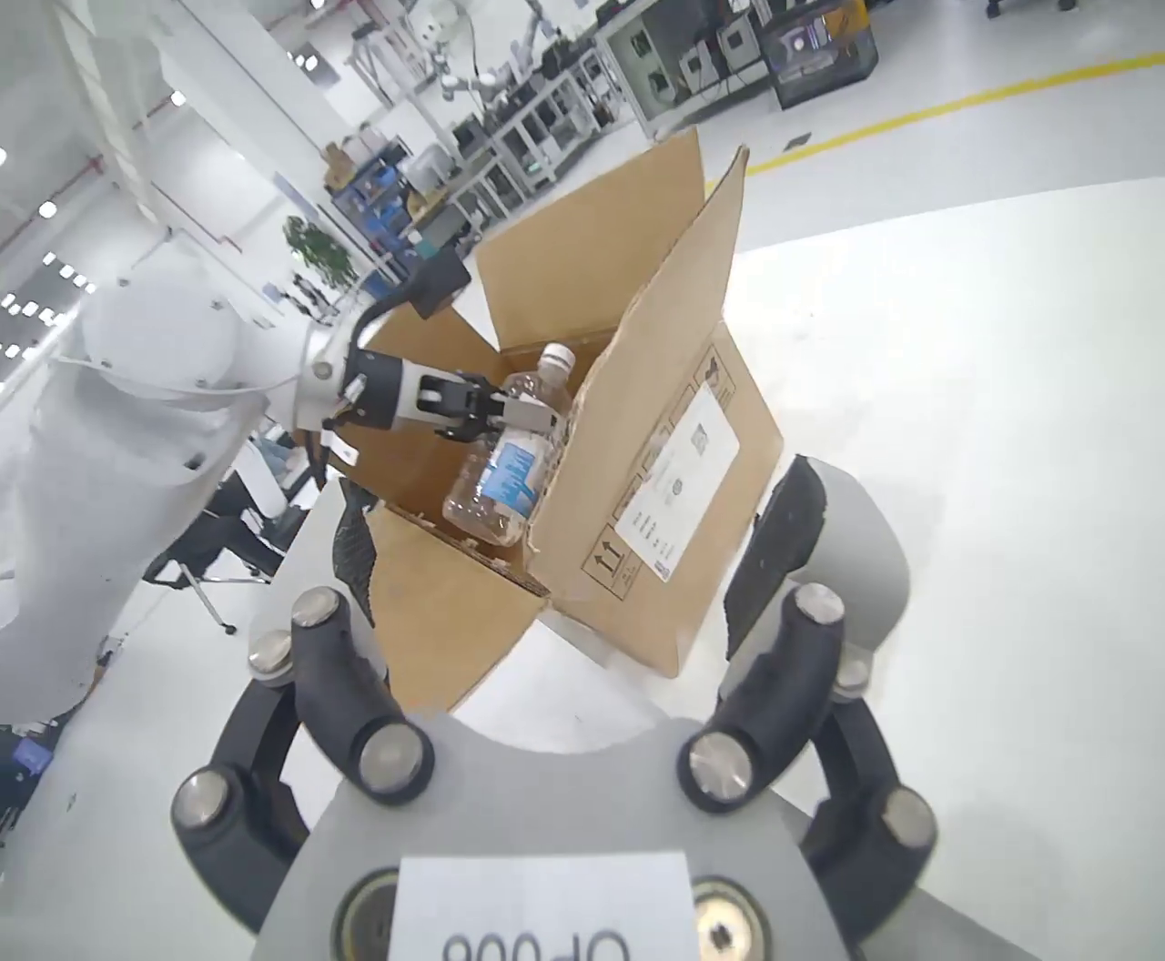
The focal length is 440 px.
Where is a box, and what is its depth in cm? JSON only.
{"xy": [616, 271], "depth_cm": 37.6}
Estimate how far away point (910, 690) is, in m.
0.246
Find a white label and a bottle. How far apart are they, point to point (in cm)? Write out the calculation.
White label: at (669, 505), depth ≈ 28.5 cm
Bottle: at (499, 485), depth ≈ 34.0 cm
Gap across the image ≈ 12.0 cm
Depth gap = 34.0 - 28.5 = 5.5 cm
Distance = √(gap across the image² + depth gap²) = √(12.0² + 5.5²) = 13.2 cm
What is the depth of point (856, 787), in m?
0.073
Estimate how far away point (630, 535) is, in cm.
26.4
